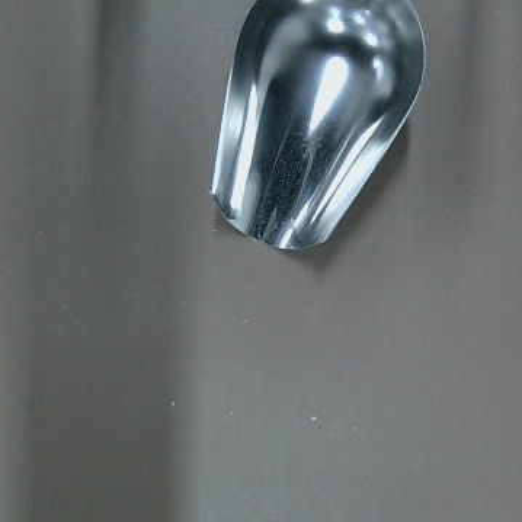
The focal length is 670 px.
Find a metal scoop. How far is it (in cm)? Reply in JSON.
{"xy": [327, 67], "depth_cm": 34.8}
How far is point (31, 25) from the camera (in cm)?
37.4
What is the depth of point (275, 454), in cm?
37.8
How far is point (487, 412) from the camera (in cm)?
37.9
